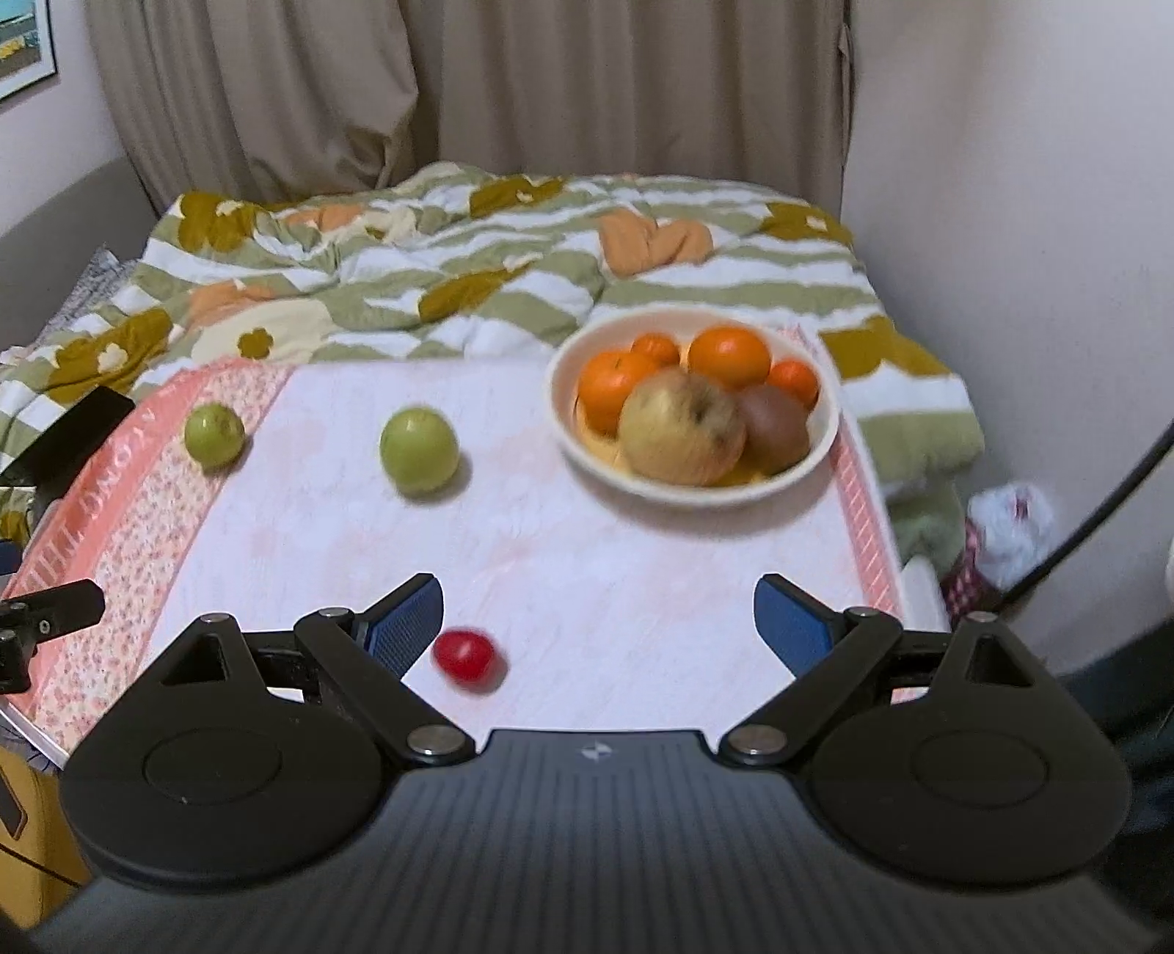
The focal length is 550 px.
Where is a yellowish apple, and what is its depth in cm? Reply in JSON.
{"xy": [683, 437], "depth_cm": 29.0}
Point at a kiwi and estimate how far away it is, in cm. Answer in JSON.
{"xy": [778, 429], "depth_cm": 32.2}
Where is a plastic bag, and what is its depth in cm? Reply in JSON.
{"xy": [1013, 528], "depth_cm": 59.5}
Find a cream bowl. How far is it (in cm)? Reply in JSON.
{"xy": [566, 433], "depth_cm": 34.2}
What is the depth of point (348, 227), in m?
1.033
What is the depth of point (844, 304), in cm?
79.5
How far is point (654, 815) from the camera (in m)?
0.046
